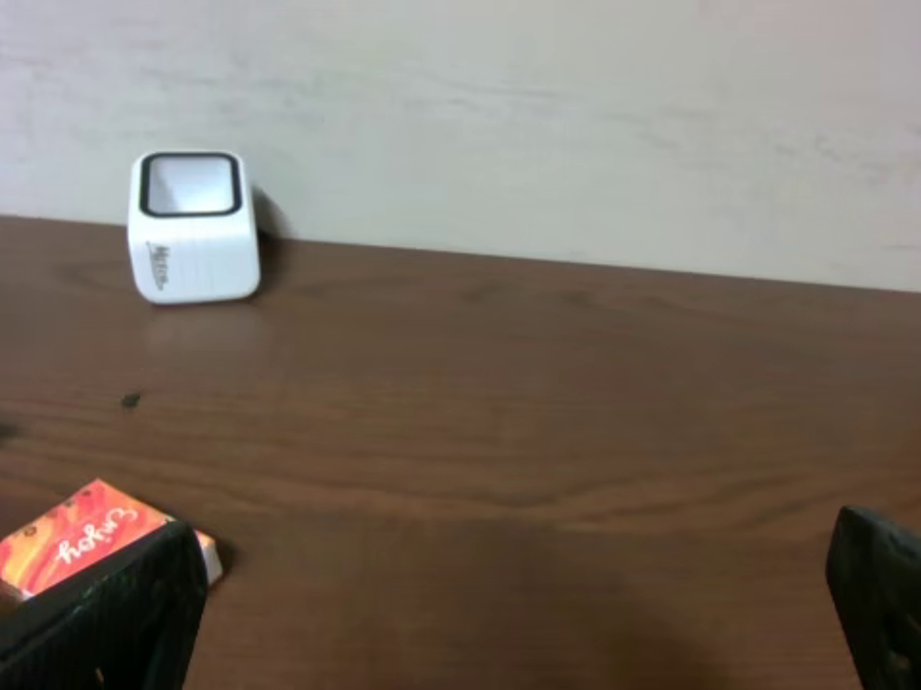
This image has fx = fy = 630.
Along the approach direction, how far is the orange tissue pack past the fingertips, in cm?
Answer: 13 centimeters more.
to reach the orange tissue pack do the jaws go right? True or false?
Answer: false
